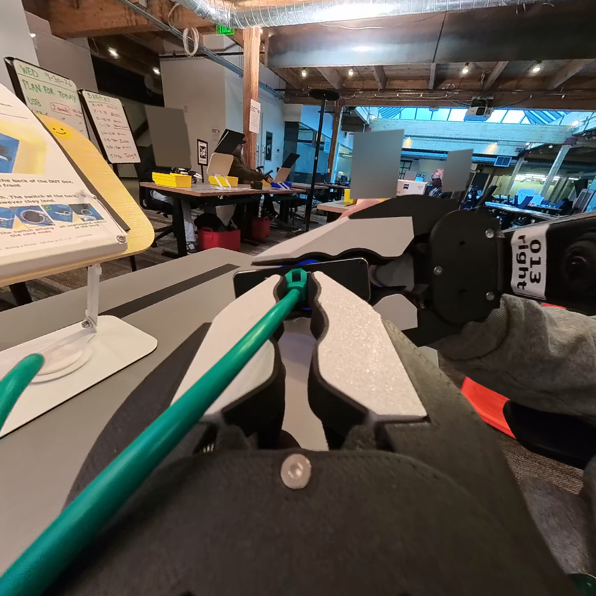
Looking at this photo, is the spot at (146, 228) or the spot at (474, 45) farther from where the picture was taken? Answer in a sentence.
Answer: Between the spot at (474, 45) and the spot at (146, 228), the one that lies farther from the camera is the spot at (474, 45).
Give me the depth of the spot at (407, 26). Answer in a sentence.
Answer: In camera coordinates, the spot at (407, 26) has a depth of 3.09 metres.
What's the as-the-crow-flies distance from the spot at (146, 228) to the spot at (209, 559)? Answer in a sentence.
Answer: The spot at (209, 559) lies at a distance from the spot at (146, 228) of about 0.46 metres.
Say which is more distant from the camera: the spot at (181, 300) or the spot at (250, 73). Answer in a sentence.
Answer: Comparing the spot at (181, 300) with the spot at (250, 73), the object at greater depth is the spot at (250, 73).
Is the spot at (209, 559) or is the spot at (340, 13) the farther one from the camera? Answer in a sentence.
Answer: Between the spot at (209, 559) and the spot at (340, 13), the more distant from the lens is the spot at (340, 13).
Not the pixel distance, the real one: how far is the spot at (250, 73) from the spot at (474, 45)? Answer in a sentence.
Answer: The segment joining the spot at (250, 73) and the spot at (474, 45) has a length of 2.98 metres.
